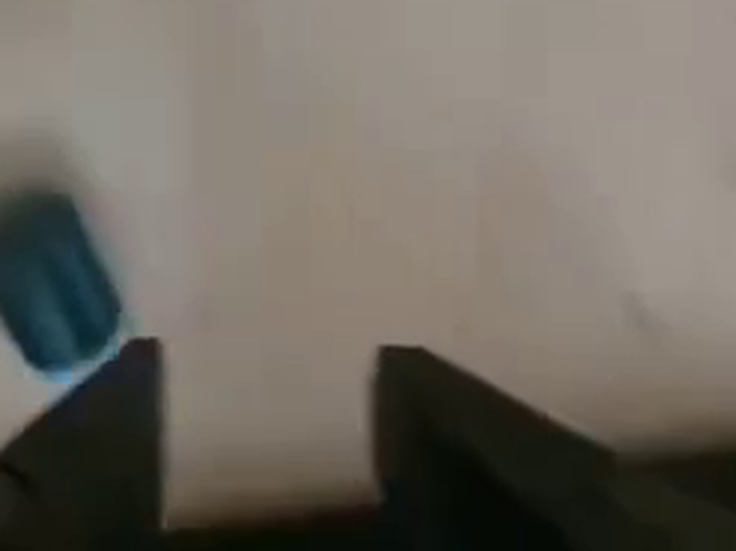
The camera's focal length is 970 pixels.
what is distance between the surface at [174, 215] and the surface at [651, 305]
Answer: Roughly 11.1 centimetres.
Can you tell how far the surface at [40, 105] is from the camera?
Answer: Roughly 13.8 centimetres.
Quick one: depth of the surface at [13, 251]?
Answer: Roughly 14.6 centimetres.
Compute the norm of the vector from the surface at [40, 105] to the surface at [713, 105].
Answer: Roughly 12.3 centimetres.
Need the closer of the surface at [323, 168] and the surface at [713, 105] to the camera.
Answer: The surface at [323, 168].
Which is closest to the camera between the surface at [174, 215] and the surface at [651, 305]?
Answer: The surface at [174, 215].
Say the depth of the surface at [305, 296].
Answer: Roughly 18.2 centimetres.
